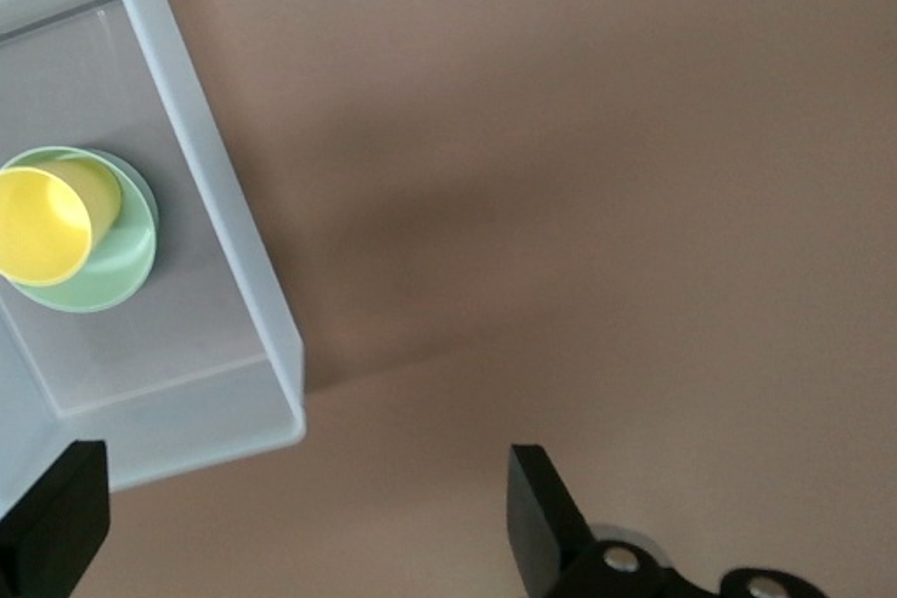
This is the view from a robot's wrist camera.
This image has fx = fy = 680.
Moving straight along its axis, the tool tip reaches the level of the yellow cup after 278 millimeters.
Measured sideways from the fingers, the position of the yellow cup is 195 millimeters to the left.
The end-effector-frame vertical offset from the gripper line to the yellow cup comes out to 26 millimeters up.
